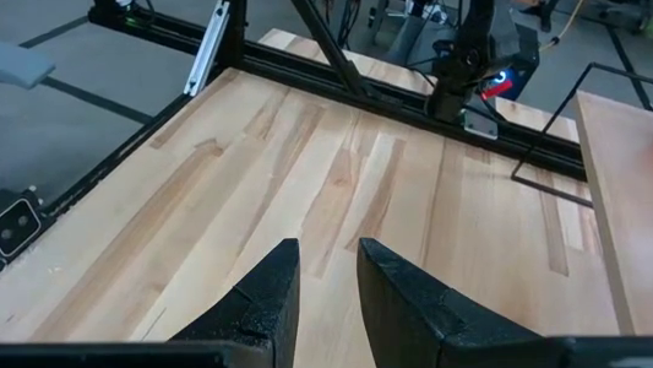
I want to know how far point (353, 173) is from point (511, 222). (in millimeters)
211

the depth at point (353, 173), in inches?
20.9

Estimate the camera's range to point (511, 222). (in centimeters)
52.4

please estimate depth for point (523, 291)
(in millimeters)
446

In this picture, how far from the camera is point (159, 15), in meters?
0.684

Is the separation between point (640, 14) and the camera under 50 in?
No

